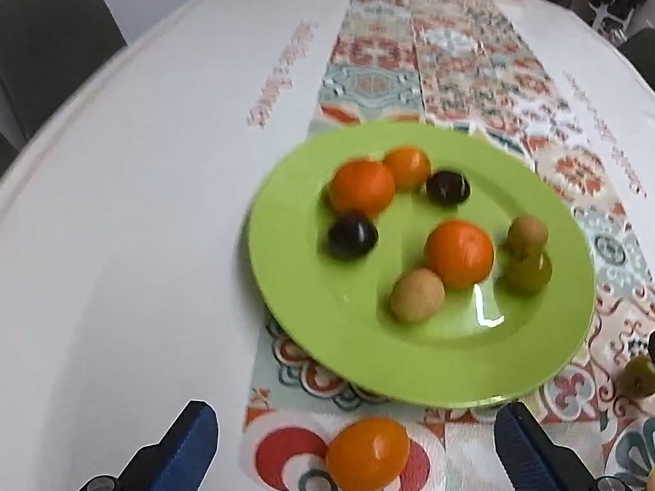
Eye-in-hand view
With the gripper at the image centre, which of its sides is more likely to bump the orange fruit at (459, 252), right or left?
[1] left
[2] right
[2]
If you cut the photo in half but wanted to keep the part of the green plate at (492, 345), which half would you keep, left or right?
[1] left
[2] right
[2]
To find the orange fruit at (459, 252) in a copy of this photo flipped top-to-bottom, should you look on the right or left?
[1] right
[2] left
[1]
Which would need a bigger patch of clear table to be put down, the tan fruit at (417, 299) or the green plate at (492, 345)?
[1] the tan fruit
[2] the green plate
[2]
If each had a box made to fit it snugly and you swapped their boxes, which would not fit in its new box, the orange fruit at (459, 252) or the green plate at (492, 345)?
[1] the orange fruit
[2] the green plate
[2]
